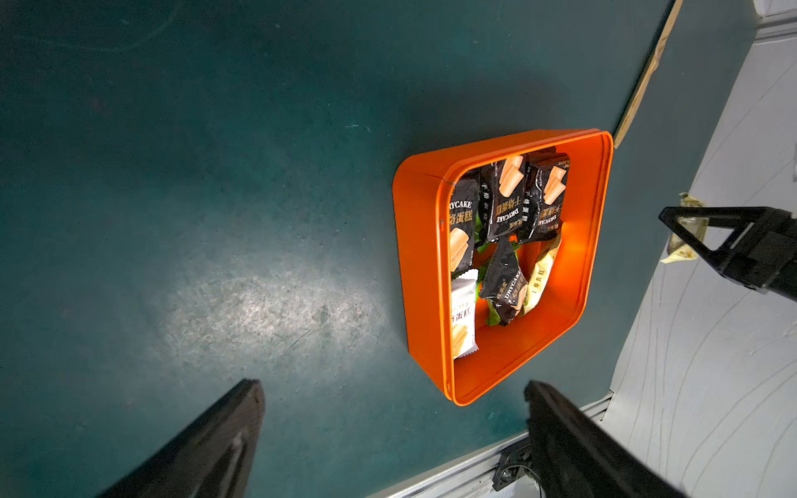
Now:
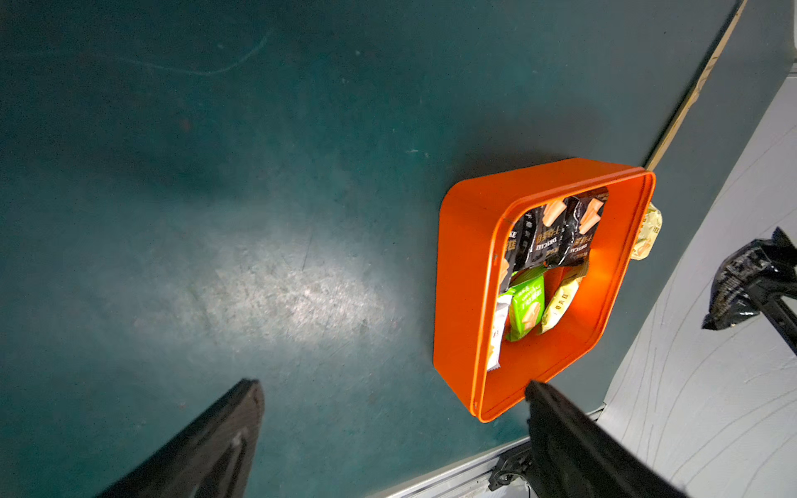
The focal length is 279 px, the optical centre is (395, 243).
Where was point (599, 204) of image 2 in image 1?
[562, 172]
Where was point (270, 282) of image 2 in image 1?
[212, 268]
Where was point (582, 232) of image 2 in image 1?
[548, 202]
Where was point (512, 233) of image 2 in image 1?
[463, 201]
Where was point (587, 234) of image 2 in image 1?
[554, 204]
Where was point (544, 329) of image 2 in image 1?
[526, 309]
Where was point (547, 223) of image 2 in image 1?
[505, 193]
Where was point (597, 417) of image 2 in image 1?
[605, 407]
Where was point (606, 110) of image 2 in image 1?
[561, 79]
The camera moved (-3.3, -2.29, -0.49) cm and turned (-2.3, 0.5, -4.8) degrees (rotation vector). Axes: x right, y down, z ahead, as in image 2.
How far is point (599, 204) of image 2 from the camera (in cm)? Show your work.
Match in image 1: (562, 172)
Lens distortion: small
Without the rotation = (562, 172) rotated by (2.3, -0.5, 4.8) degrees = (566, 175)
Parallax in x = 566 - 599 = -33 px
Pixels from centre = 566 - 395 = 171 px
Depth = (focal length * move right - pixels from centre * move ahead) / parallax = (279 * (-3.3) - 171 * (-0.49)) / (-33) = (-920.7 - (-83.79)) / (-33) = -836.91 / (-33) = 25.4 cm
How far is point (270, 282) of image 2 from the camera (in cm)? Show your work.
Match in image 1: (212, 268)
Lens distortion: small
Without the rotation = (212, 268) rotated by (2.3, -0.5, 4.8) degrees = (208, 241)
Parallax in x = 208 - 270 = -62 px
Pixels from centre = 208 - 395 = -187 px
Depth = (focal length * move right - pixels from centre * move ahead) / parallax = (279 * (-3.3) - (-187) * (-0.49)) / (-62) = (-920.7 - 91.63) / (-62) = -1012.33 / (-62) = 16.3 cm
